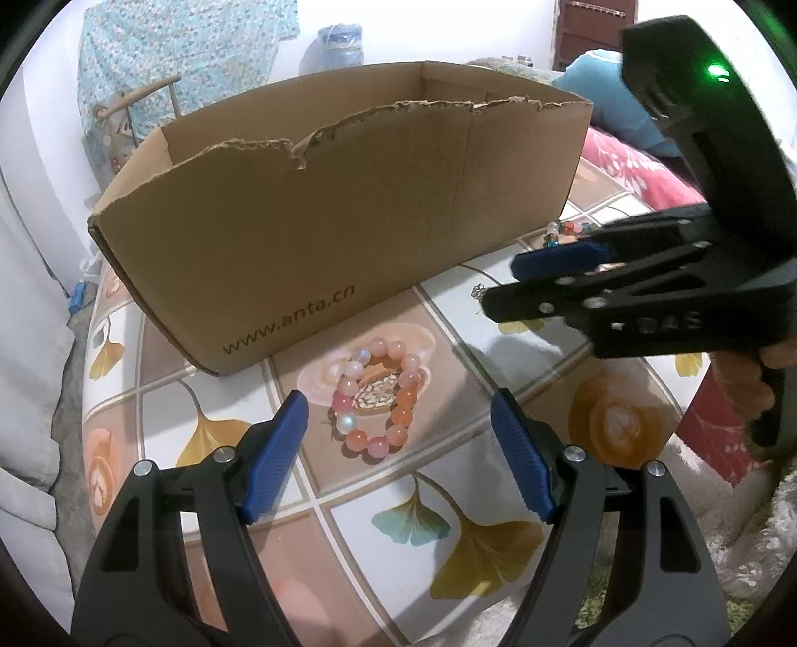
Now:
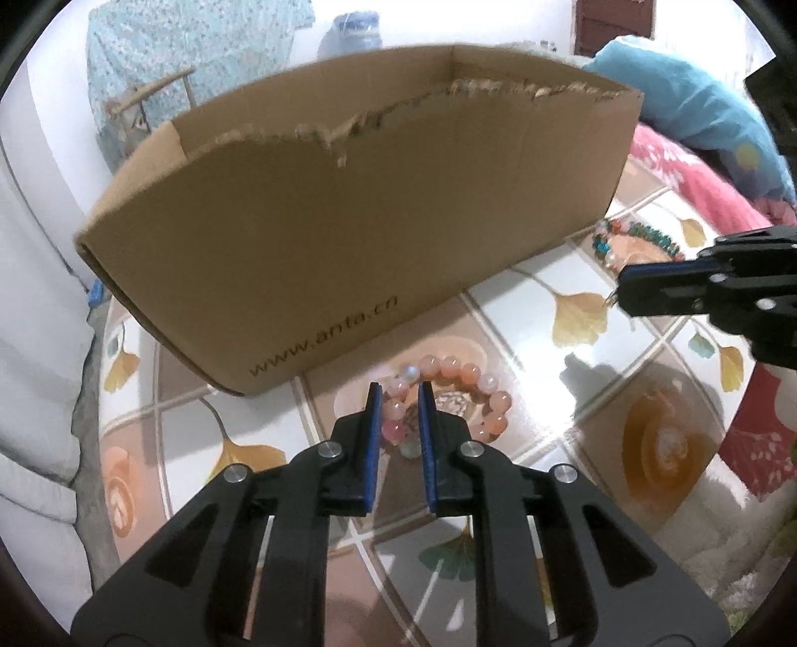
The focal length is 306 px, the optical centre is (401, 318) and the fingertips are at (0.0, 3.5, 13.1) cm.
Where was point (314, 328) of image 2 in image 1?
[279, 313]
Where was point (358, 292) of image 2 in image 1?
[318, 282]
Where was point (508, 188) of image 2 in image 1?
[454, 189]
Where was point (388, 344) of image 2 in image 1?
[347, 329]
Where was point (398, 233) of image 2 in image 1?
[353, 228]
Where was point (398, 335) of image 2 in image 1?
[357, 321]
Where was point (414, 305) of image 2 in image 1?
[372, 294]
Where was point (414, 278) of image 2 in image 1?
[369, 271]
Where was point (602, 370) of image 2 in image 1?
[549, 354]
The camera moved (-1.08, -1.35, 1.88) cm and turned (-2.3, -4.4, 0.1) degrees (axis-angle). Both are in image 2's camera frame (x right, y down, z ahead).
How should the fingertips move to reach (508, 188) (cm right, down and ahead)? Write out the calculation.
Match in image 1: (454, 189)
Lens distortion: too large to triangulate
Depth by eye ≈ 12.3 cm
Right of the camera ≈ 4.8 cm
Down from the camera ≈ -5.8 cm
From the fingertips = (right, down, depth) - fingertips = (4.8, -5.8, 12.3) - (0.0, 3.5, 13.1) = (4.8, -9.3, -0.8) cm
Between the fingers? no
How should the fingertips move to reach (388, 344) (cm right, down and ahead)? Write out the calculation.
Match in image 1: (347, 329)
Lens distortion: small
Corrected for the turn = (347, 329) rotated by (2.3, 4.4, -0.1) degrees = (371, 317)
Disparity in y = 317 - 344 = -27 px
Pixels from centre = 317 - 318 = -1 px
Depth = (focal length · move down - pixels from centre · move ahead) / disparity = (306 · (-1.35) - (-1) · 1.88) / (-27) = (-413.1 - (-1.88)) / (-27) = -411.22 / (-27) = 15.2 cm
Right of the camera = (x - centre x) · depth / focal length = (388 - 401) · 15.2 / 306 = -0.6 cm
Down from the camera = (y - centre y) · depth / focal length = (344 - 318) · 15.2 / 306 = 1.3 cm
From the fingertips = (right, down, depth) - fingertips = (-0.6, 1.3, 15.2) - (0.0, 3.5, 13.1) = (-0.6, -2.2, 2.1) cm
Between the fingers? no
